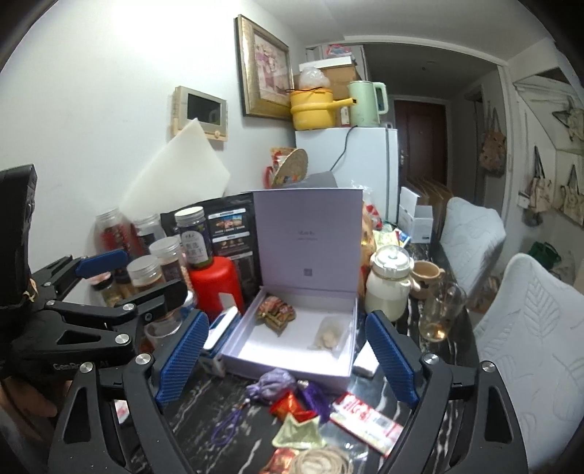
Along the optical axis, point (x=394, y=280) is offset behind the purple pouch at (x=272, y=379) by 9.3 centimetres.
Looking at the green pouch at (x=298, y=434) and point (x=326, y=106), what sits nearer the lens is the green pouch at (x=298, y=434).
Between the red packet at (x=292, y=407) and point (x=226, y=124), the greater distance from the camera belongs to point (x=226, y=124).
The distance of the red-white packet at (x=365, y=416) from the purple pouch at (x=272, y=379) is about 16.0 centimetres.
